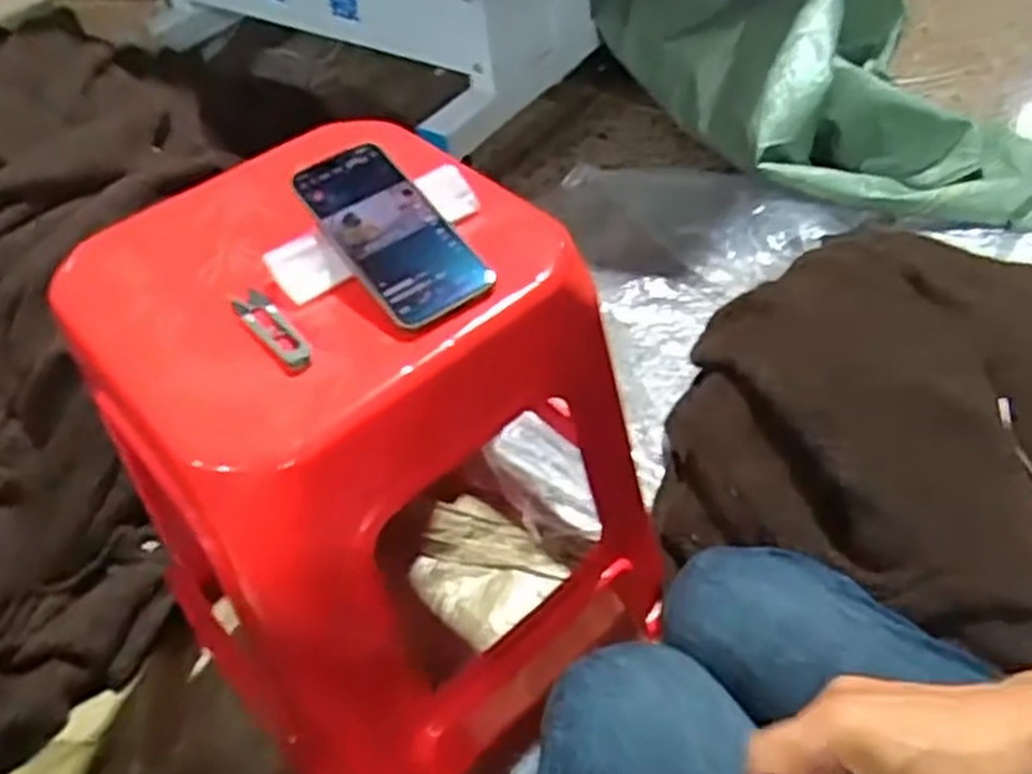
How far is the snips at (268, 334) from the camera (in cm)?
57.2
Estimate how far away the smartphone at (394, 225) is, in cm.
59.7
